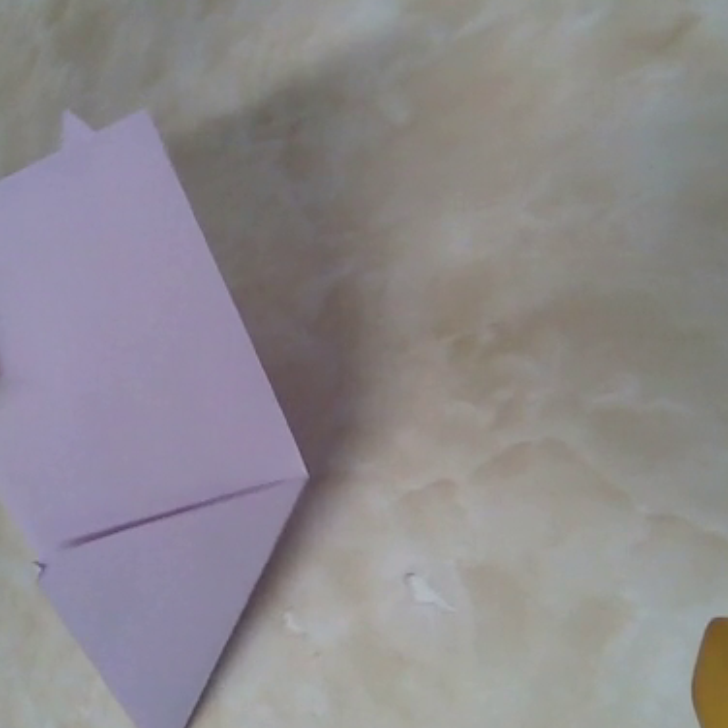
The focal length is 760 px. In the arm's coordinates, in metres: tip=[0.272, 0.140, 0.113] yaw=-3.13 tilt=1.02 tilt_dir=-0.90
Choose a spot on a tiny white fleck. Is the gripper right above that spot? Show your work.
Tiny white fleck: at (424, 585)
Where the gripper would land: (654, 627)
Gap right in the picture ≈ -0.060 m
Gap up in the picture ≈ 0.010 m
Picture right, in the arm's axes = (cos(yaw), sin(yaw)) = (cos(-3.13), sin(-3.13)) = (-1.000, -0.012)
Picture up, in the arm's axes = (-sin(yaw), cos(yaw)) = (0.012, -1.000)
Move = gap right · picture right + gap up · picture up = -0.060 · (-1.000, -0.012) + 0.010 · (0.012, -1.000) = (0.060, -0.009) m
New position = tip + move = (0.272, 0.140) + (0.060, -0.009) = (0.332, 0.131) m
Length of the move = √(0.060² + (-0.009)²) = 0.061 m
Lined up (within 0.02 m)? 0.061 ≥ 0.02, so no
